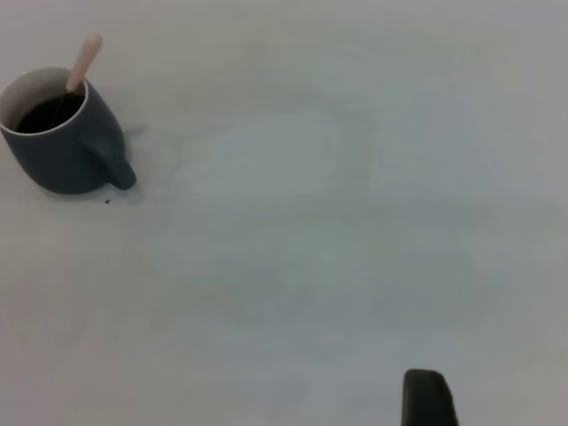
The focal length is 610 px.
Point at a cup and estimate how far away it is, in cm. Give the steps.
Location: (64, 151)
Opposite edges: (18, 161), (111, 112)
Size in pixels = √((111 - 18)² + (161 - 112)²) = 105 px
Real size ≈ 8.1 cm
Depth = focal length × real size / size in pixels = 610 × 8.1 / 105 = 47.1 cm
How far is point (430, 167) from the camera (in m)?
0.522
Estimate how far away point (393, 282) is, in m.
0.471
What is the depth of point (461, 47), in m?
0.589
